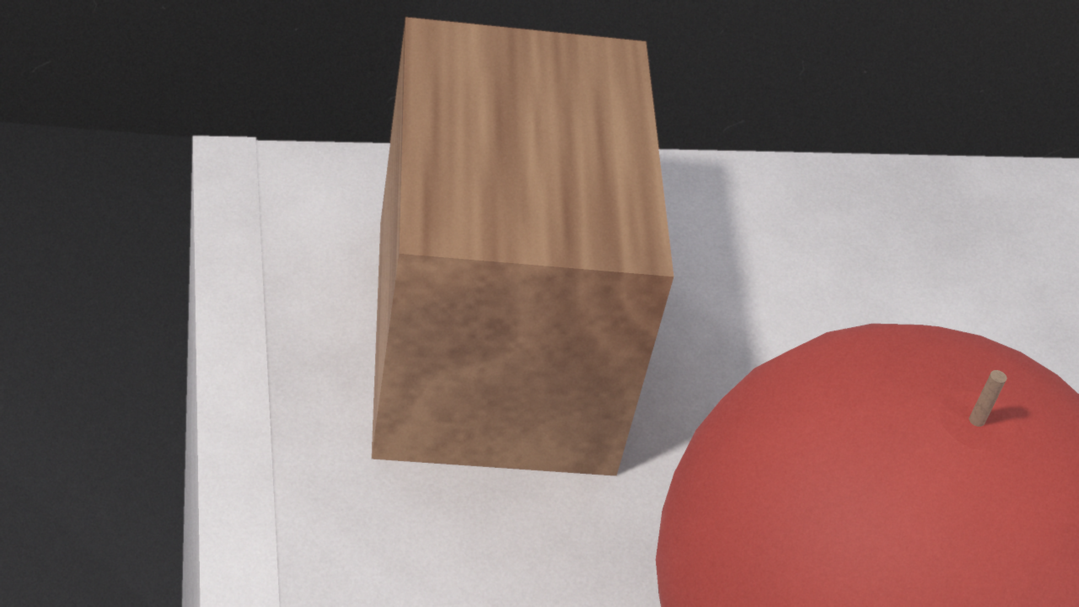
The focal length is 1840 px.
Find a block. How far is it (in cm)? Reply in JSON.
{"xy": [518, 249], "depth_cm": 32.4}
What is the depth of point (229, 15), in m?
0.70
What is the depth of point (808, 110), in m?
0.75
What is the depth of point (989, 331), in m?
0.41
